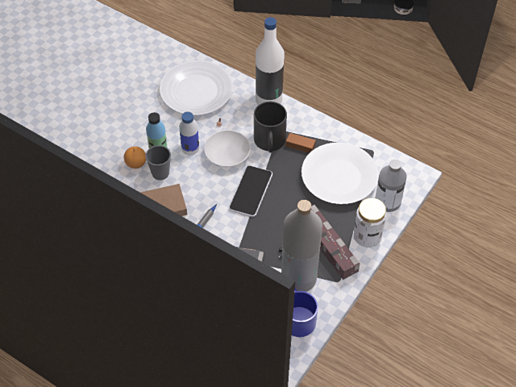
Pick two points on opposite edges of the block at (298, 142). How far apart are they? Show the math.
Actual size ≈ 7.6 cm
Endpoints: (287, 139), (314, 147)
Apparent size = sqrt((314 - 287)^2 + (147 - 139)^2) = 28 px
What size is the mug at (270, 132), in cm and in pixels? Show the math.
Actual size ≈ 14.3 cm
Endpoints: (270, 101), (270, 152)
Apparent size = 152 - 101 = 51 px
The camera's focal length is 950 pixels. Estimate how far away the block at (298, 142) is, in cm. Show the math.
Distance from the camera = focal length * actual size / apparent size = 950 * 7.6 / 28 = 257.9 cm
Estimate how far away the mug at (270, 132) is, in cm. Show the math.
Distance from the camera = focal length * actual size / apparent size = 950 * 14.3 / 51 = 266.4 cm
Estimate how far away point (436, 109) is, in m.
3.888
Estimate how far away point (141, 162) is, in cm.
249.7
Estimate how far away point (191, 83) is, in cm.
269.9
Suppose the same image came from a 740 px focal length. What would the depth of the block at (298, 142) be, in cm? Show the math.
Distance from the camera = focal length * actual size / apparent size = 740 * 7.6 / 28 = 200.9 cm
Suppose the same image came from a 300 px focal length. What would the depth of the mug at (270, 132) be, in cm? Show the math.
Distance from the camera = focal length * actual size / apparent size = 300 * 14.3 / 51 = 84.1 cm
